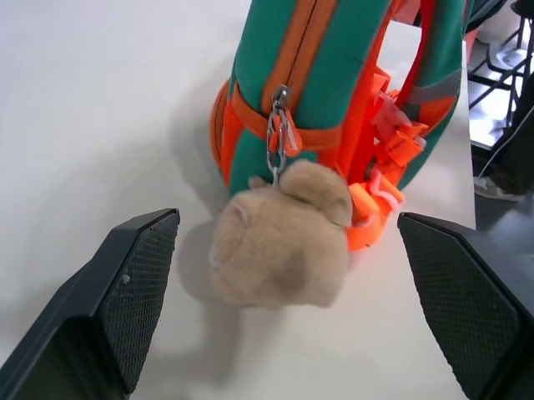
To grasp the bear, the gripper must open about 5.8 centimetres.
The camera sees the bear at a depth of 13.6 centimetres.
